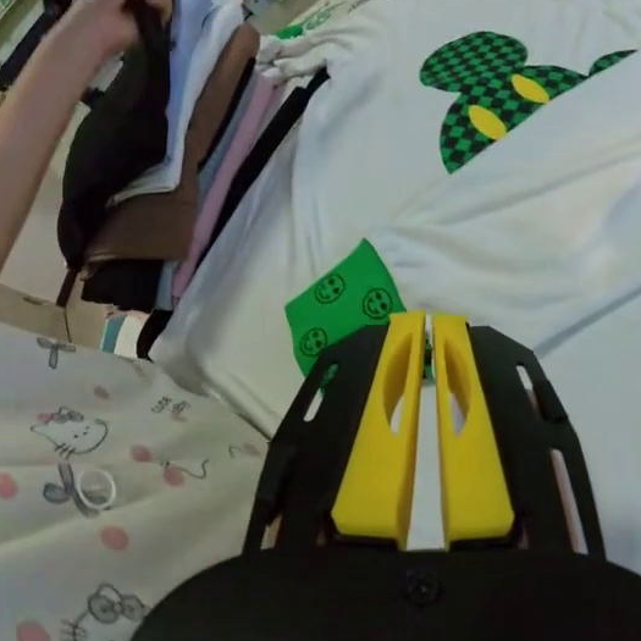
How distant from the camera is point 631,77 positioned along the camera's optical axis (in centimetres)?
19.6

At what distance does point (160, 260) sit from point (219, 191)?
0.446 ft

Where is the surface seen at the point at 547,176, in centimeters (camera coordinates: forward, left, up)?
(23.0, -18.2, 12.5)

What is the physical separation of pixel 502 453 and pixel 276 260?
0.37 meters

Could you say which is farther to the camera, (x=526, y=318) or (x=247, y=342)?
(x=247, y=342)

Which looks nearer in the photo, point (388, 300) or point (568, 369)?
point (568, 369)

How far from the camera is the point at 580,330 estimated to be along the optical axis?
196mm

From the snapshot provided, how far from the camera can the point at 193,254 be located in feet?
1.59

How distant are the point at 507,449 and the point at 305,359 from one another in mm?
255

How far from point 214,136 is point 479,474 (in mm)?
545

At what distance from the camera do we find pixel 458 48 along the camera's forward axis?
1.150 feet

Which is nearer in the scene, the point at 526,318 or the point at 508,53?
the point at 526,318

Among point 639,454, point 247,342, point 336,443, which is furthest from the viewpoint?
point 247,342

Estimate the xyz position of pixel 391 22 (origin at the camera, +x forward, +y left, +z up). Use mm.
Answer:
(450, -81, 502)

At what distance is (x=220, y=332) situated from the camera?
0.43m

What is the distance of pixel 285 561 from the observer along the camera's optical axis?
0.05 m

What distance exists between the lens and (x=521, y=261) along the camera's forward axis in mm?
229

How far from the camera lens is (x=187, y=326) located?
1.578ft

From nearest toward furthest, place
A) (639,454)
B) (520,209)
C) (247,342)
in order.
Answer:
(639,454) < (520,209) < (247,342)

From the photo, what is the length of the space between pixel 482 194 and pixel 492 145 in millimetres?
58

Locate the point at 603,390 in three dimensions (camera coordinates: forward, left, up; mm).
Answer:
(177, -189, -49)

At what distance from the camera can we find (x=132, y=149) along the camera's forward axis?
36.5 centimetres

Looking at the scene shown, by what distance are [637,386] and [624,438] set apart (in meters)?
0.04
